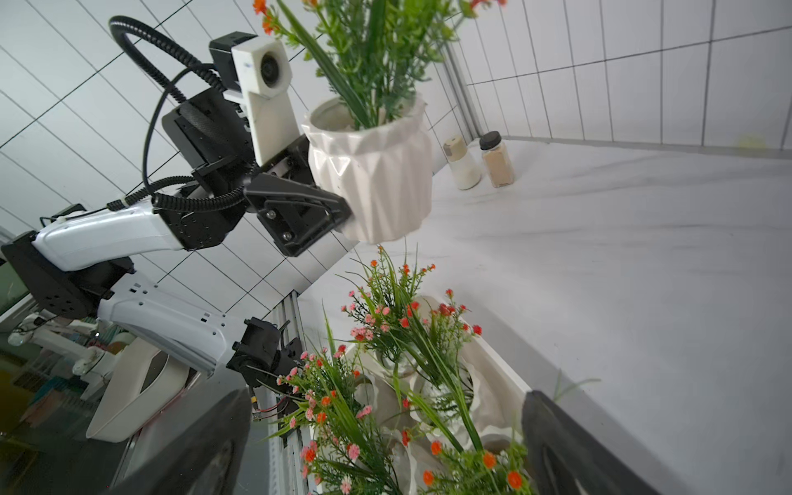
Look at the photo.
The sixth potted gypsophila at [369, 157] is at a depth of 6.6 inches.
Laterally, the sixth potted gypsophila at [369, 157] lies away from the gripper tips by 0.4 inches left.
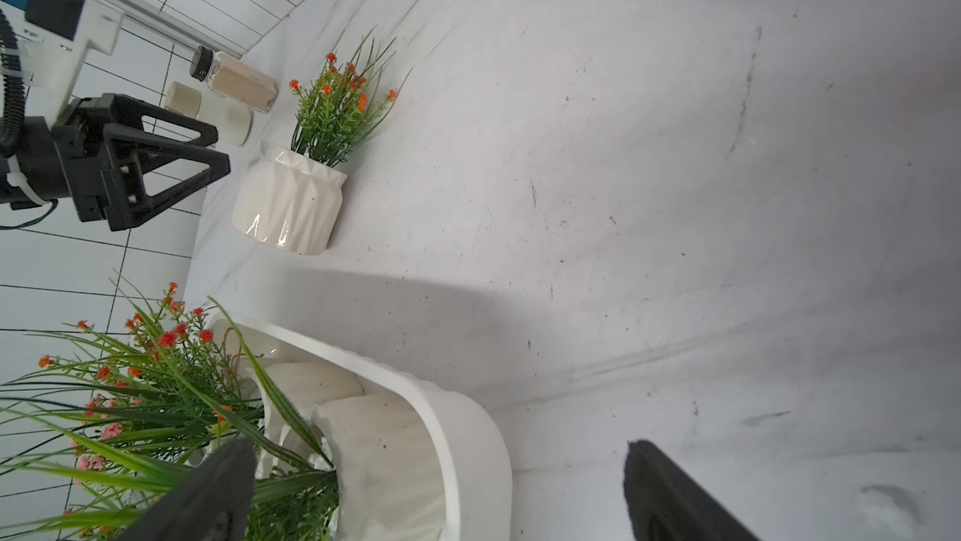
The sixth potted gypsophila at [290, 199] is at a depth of 14.5 inches.
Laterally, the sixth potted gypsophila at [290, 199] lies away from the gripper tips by 5.5 inches left.
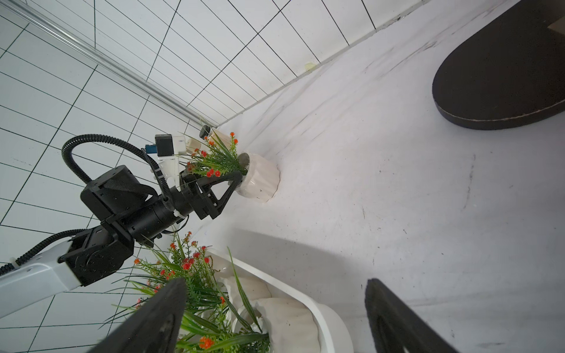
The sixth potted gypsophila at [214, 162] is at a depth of 15.2 inches.
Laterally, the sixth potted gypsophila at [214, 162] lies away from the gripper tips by 4.7 inches left.
